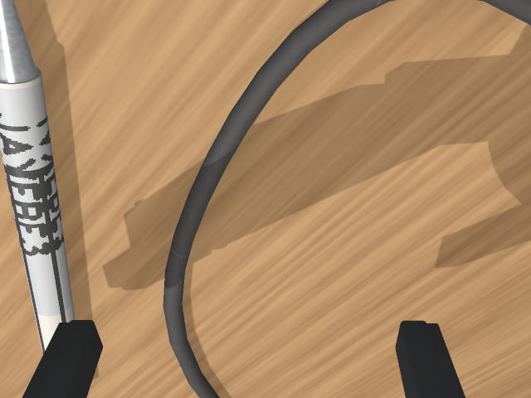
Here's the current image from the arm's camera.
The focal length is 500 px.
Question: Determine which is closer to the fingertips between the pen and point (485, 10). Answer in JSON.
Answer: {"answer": "pen"}

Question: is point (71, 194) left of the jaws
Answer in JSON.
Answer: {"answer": true}

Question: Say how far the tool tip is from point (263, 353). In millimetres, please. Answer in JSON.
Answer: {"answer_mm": 39}

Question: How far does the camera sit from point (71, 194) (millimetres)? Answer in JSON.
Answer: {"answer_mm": 125}

